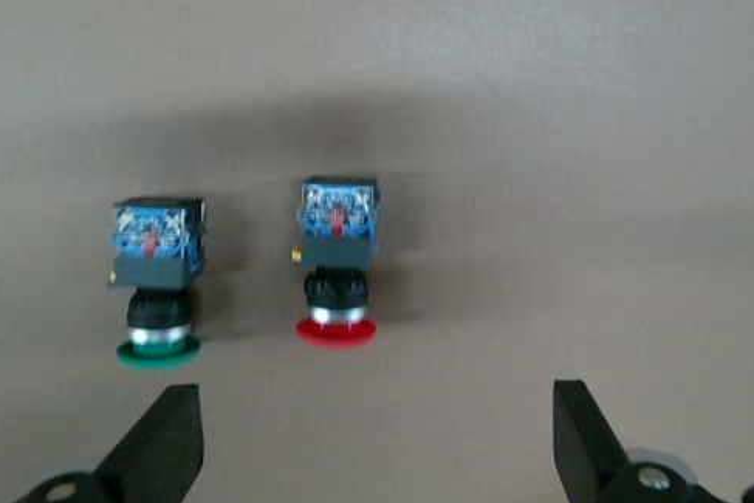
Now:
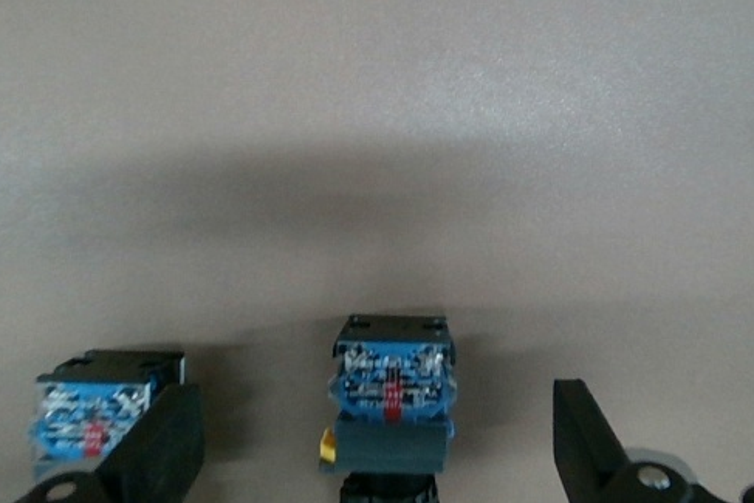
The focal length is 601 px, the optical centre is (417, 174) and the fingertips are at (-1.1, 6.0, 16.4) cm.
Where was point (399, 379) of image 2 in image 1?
[341, 208]
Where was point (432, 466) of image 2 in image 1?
[360, 262]
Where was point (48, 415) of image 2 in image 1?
[121, 227]
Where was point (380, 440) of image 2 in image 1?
[329, 247]
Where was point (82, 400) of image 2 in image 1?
[143, 218]
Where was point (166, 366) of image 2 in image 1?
[193, 203]
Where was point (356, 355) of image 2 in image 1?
[314, 193]
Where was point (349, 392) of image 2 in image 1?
[310, 217]
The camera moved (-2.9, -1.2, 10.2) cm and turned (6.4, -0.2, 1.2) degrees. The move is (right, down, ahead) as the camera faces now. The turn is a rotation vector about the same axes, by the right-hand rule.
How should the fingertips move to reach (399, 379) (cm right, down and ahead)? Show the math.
Same point in image 1: (341, 208)
Lens distortion: small
Without the rotation = (341, 208) rotated by (-6.4, 0.2, -1.2) degrees = (344, 278)
Disparity in y = 278 - 379 = -101 px
Pixels from centre = 278 - 174 = 104 px
Depth = (focal length * move down - pixels from centre * move ahead) / disparity = (601 * (-1.2) - 104 * 10.2) / (-101) = (-721.2 - 1060.8) / (-101) = -1782 / (-101) = 17.6 cm
Right of the camera = (x - centre x) * depth / focal length = (399 - 417) * 17.6 / 601 = -0.5 cm
Down from the camera = (y - centre y) * depth / focal length = (379 - 174) * 17.6 / 601 = 6.0 cm
From the fingertips = (right, down, depth) - fingertips = (-0.5, 6.0, 17.6) - (-1.1, 6.0, 16.4) = (0.6, 0.0, 1.2) cm
Would the fingertips close on that exact spot? maybe
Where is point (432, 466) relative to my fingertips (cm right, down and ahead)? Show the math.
Same point in image 1: (360, 262)
Lens distortion: small
Without the rotation = (360, 262) rotated by (-6.4, 0.2, -1.2) degrees = (363, 333)
Disparity in y = 333 - 466 = -133 px
Pixels from centre = 333 - 174 = 159 px
Depth = (focal length * move down - pixels from centre * move ahead) / disparity = (601 * (-1.2) - 159 * 10.2) / (-133) = (-721.2 - 1621.8) / (-133) = -2343 / (-133) = 17.6 cm
Right of the camera = (x - centre x) * depth / focal length = (432 - 417) * 17.6 / 601 = 0.4 cm
Down from the camera = (y - centre y) * depth / focal length = (466 - 174) * 17.6 / 601 = 8.6 cm
From the fingertips = (right, down, depth) - fingertips = (0.4, 8.6, 17.6) - (-1.1, 6.0, 16.4) = (1.5, 2.6, 1.2) cm
Would the fingertips close on that exact spot? no
